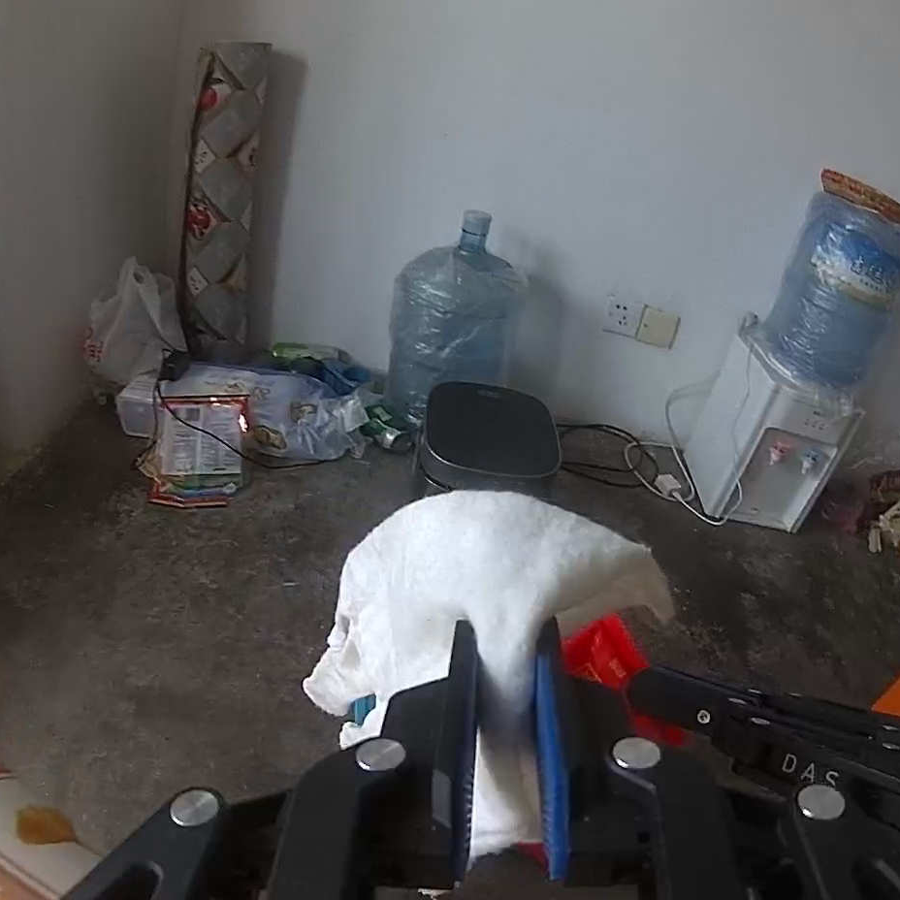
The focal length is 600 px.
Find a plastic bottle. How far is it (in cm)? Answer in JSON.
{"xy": [459, 298], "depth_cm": 108.2}
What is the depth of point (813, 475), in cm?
123.2
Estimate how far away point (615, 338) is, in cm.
134.9
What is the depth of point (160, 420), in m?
1.014
